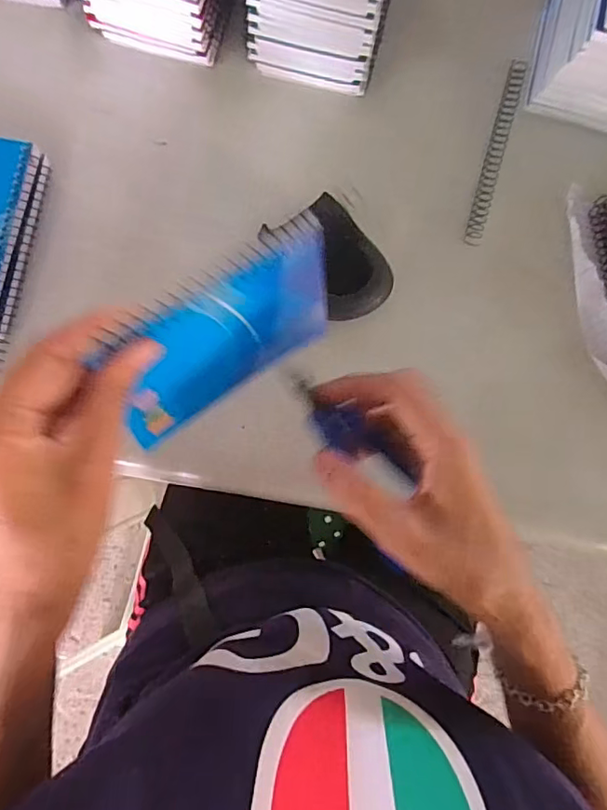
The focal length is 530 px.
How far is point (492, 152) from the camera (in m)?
0.393
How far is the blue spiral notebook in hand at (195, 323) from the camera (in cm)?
27.4
